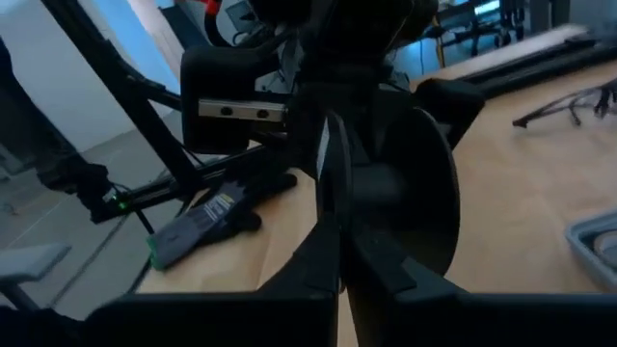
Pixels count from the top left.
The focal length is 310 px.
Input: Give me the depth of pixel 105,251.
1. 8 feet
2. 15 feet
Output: 1.
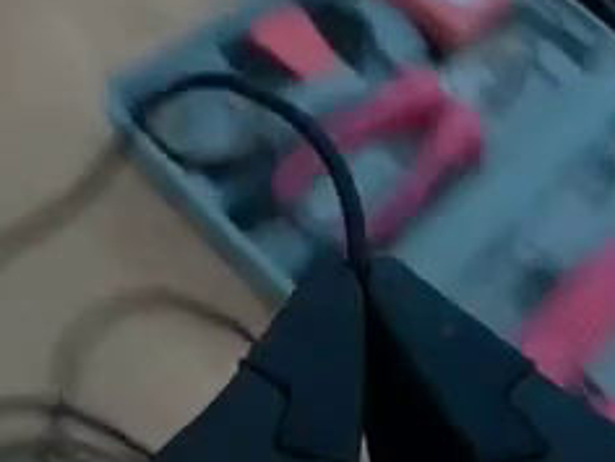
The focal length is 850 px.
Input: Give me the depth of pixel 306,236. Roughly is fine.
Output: 1 foot
